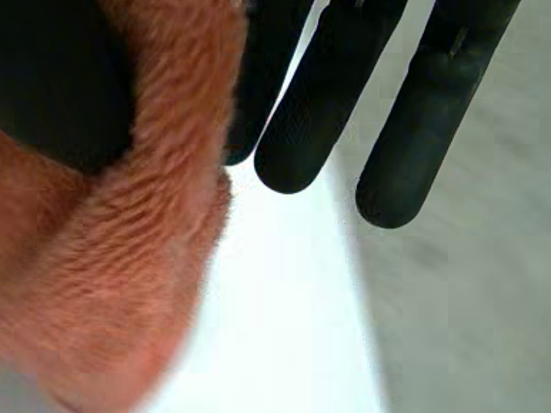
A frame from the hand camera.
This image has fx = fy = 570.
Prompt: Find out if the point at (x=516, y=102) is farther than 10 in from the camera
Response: yes

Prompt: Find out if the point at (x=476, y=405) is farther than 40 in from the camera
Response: no

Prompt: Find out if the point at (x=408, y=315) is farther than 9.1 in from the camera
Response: yes

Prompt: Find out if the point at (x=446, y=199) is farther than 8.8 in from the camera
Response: yes

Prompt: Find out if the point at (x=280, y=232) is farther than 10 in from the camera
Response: yes

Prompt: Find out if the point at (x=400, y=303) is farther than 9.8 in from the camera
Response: yes

